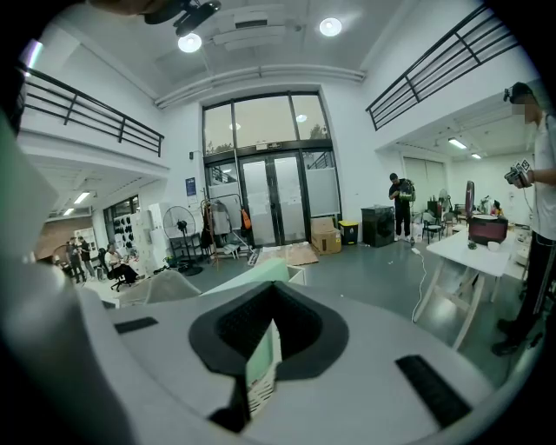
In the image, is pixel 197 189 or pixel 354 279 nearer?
pixel 354 279

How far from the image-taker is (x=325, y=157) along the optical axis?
3.058 m

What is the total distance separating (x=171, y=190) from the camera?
9.181 feet

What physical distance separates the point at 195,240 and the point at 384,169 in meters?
5.119

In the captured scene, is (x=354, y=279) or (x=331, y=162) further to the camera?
(x=331, y=162)

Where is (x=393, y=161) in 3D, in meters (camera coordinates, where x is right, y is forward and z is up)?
(3.170, 2.735, 1.604)

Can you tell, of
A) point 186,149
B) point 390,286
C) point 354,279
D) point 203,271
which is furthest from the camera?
point 186,149

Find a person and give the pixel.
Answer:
(401, 204)

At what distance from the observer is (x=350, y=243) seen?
8.919ft

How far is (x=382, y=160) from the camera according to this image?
8.997ft

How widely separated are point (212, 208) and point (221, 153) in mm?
1457

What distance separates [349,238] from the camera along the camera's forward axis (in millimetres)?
2702

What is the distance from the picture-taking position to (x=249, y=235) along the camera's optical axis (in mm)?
3212

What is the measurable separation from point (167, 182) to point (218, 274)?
2.717 metres

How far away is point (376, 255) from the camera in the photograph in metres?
2.011

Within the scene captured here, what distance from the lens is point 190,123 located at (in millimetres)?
2613

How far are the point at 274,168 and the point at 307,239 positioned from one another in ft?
6.407

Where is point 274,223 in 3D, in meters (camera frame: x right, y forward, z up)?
(-0.080, 3.216, -0.100)
